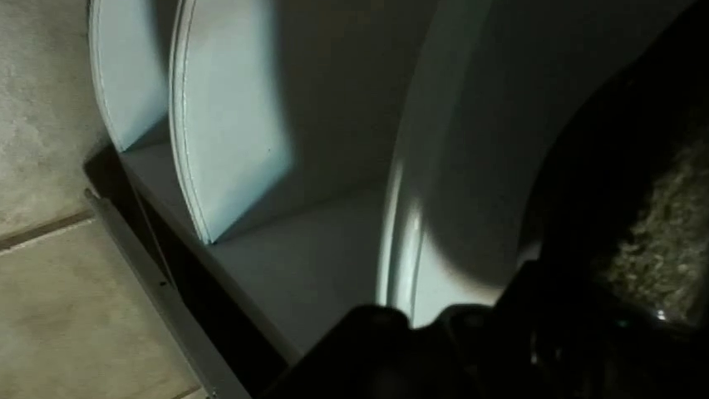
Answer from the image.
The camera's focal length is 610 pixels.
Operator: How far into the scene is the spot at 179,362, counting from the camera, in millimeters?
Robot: about 871 millimetres
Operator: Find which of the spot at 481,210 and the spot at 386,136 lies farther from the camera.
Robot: the spot at 386,136
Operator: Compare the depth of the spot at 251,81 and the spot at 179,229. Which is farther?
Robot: the spot at 179,229
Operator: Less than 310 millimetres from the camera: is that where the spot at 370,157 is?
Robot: no
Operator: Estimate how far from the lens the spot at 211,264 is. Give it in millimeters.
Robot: about 473 millimetres
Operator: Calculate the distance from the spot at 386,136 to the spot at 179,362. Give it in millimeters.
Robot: about 527 millimetres
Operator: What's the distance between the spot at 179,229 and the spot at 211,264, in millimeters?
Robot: about 79 millimetres
